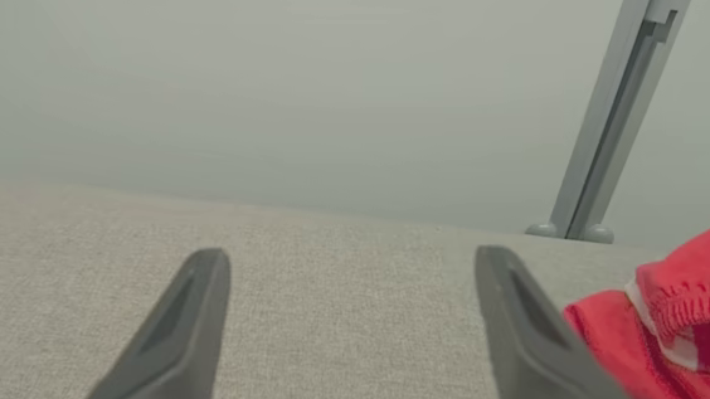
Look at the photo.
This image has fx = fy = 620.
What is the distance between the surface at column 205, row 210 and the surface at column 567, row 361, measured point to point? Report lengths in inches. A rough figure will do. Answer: That's roughly 14 inches.
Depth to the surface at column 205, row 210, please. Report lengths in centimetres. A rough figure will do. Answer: It's 41 centimetres away.
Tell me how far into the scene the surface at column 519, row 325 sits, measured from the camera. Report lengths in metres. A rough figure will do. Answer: It's 0.09 metres away.
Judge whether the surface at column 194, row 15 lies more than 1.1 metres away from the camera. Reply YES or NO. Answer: NO
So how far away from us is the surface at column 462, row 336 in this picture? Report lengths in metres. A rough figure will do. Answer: Depth: 0.31 metres.
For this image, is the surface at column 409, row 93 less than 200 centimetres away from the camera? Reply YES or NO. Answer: YES
